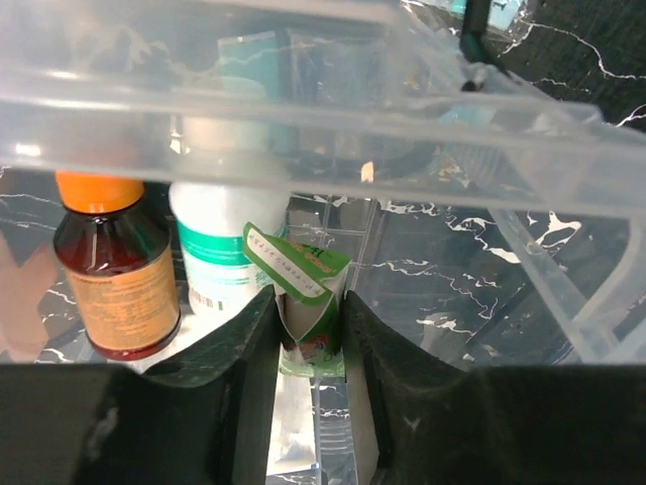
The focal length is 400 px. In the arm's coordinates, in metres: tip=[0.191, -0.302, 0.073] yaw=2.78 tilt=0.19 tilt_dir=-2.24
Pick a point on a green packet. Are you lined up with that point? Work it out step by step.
Green packet: pixel (308, 275)
Spot straight below the gripper: (310, 295)
Error right in the image ≈ -0.001 m
Error up in the image ≈ 0.025 m
Image right, in the arm's axes = (cos(yaw), sin(yaw)) = (cos(2.78), sin(2.78)) = (-0.935, 0.354)
Image up, in the arm's axes = (-sin(yaw), cos(yaw)) = (-0.354, -0.935)
Move = error right × image right + error up × image up = -0.001 × (-0.935, 0.354) + 0.025 × (-0.354, -0.935) = (-0.008, -0.024) m
New position = tip + move = (0.191, -0.302) + (-0.008, -0.024) = (0.183, -0.326) m
Length of the move = √((-0.008)² + (-0.024)²) = 0.025 m
Lined up (within 0.02 m)? 0.025 ≥ 0.02, so no
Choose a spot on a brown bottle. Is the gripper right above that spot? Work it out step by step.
Brown bottle: pixel (111, 237)
Spot straight below the gripper: (310, 295)
Error right in the image ≈ -0.076 m
Error up in the image ≈ 0.016 m
Image right, in the arm's axes = (cos(yaw), sin(yaw)) = (cos(2.78), sin(2.78)) = (-0.935, 0.354)
Image up, in the arm's axes = (-sin(yaw), cos(yaw)) = (-0.354, -0.935)
Move = error right × image right + error up × image up = -0.076 × (-0.935, 0.354) + 0.016 × (-0.354, -0.935) = (0.065, -0.042) m
New position = tip + move = (0.191, -0.302) + (0.065, -0.042) = (0.256, -0.344) m
Length of the move = √(0.065² + (-0.042)²) = 0.077 m
Lined up (within 0.02 m)? 0.077 ≥ 0.02, so no
